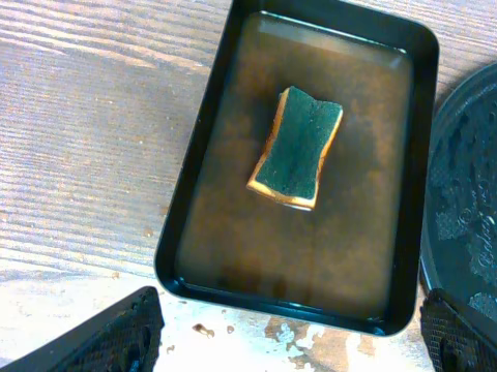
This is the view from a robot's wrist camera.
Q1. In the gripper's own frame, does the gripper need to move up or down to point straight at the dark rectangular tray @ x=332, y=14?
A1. Up.

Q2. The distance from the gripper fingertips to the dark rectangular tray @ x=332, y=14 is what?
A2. 11.5 in.

